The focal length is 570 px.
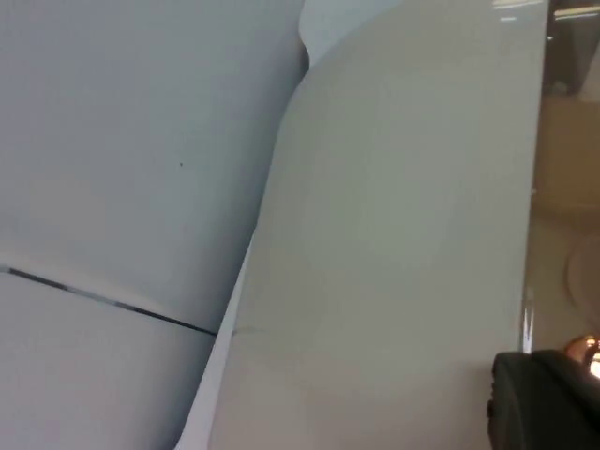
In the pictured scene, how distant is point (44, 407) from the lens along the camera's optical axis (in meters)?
0.371

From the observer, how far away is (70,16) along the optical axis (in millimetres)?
319

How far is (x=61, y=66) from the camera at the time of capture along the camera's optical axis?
0.321 meters

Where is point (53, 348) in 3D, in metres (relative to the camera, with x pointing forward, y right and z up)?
(0.367, -0.158, -0.071)

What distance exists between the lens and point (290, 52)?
0.538 metres

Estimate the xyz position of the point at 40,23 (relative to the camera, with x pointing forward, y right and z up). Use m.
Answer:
(0.304, -0.138, 0.111)

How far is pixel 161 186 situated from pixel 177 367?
0.159 metres

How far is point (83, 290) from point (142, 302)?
60 millimetres

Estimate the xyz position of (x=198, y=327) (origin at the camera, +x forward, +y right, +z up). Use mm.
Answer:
(489, -89, -78)

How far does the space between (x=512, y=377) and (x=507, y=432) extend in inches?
0.46

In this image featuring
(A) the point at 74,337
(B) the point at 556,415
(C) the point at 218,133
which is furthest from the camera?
(C) the point at 218,133

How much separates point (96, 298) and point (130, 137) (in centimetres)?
11.0

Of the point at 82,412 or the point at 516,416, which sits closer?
the point at 516,416

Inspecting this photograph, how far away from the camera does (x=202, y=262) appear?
0.484m

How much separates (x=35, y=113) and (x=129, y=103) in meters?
0.070

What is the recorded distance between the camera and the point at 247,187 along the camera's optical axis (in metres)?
0.521

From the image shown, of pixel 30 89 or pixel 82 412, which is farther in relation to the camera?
pixel 82 412

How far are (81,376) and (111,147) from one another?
0.156m

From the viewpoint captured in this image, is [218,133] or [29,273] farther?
[218,133]

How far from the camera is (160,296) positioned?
1.457ft

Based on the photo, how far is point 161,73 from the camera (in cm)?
39.3

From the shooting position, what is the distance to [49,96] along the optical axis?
0.318 m

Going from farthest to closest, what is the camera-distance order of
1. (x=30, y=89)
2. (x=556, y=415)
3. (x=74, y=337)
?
(x=74, y=337) → (x=30, y=89) → (x=556, y=415)
